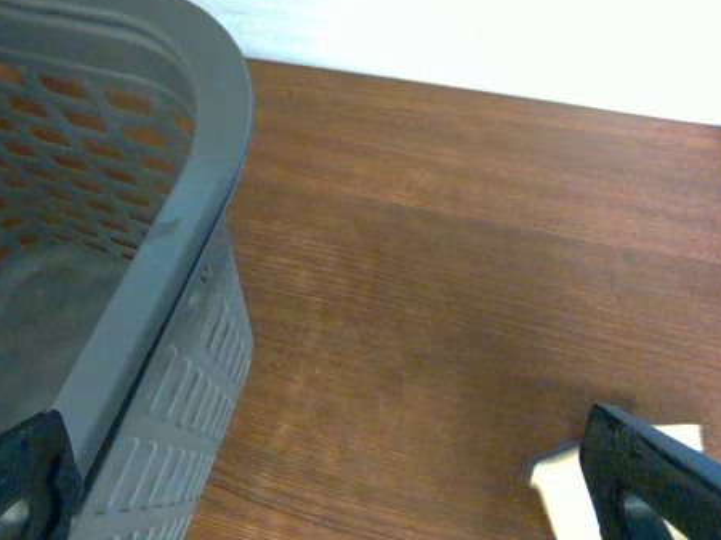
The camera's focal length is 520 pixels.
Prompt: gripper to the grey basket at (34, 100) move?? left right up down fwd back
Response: 15.1 cm to the left; 2.6 cm up; 20.1 cm forward.

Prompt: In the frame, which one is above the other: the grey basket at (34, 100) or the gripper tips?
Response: The grey basket at (34, 100).

